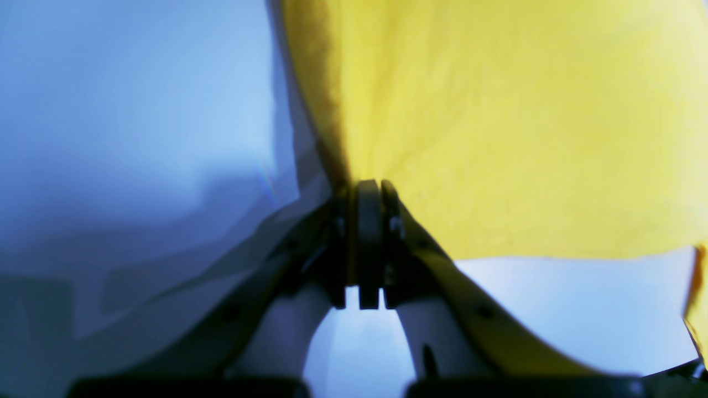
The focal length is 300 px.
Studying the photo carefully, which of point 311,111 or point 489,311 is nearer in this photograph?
point 489,311

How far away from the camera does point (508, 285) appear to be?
0.588ft

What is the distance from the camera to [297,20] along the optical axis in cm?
12.6

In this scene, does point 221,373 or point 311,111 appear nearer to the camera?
point 221,373

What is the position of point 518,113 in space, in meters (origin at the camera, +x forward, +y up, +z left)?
(0.163, 0.048, -0.086)

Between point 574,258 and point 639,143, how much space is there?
82 millimetres

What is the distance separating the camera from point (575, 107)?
171 millimetres

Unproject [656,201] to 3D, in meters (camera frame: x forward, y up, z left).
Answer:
(0.197, 0.001, -0.198)

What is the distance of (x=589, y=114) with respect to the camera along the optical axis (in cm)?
17.4

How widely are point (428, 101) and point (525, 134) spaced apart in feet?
0.201

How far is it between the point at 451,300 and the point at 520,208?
13.4 centimetres

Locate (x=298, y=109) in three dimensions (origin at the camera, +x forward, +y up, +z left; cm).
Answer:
(13.4, 4.2, 2.7)

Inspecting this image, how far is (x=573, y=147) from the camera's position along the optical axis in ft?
0.575

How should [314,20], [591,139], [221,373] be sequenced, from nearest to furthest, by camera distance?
[221,373] < [314,20] < [591,139]

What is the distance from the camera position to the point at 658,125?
0.614ft

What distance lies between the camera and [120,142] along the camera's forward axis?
0.113 metres

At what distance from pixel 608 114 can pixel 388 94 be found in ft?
0.455

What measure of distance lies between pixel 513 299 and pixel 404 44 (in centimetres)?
15.7

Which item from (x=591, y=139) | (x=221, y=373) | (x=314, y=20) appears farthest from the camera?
(x=591, y=139)

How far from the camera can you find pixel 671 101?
0.186 meters

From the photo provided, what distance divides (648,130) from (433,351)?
0.216m

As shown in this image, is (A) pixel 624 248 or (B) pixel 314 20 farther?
(A) pixel 624 248

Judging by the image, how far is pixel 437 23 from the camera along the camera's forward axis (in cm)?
14.3
